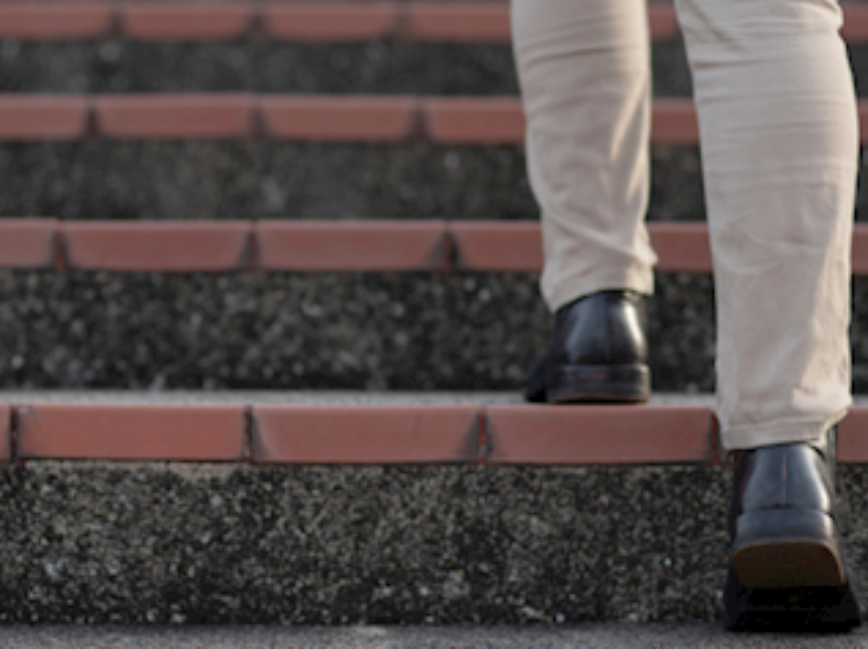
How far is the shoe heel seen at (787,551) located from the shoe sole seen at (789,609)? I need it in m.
0.08

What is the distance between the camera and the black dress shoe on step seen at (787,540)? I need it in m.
1.34

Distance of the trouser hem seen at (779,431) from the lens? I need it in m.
1.36

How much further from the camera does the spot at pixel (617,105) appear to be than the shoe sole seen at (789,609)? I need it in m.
0.24

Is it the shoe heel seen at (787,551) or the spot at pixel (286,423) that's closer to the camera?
shoe heel seen at (787,551)

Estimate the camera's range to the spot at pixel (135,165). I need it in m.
2.09

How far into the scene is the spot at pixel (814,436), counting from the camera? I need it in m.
1.36

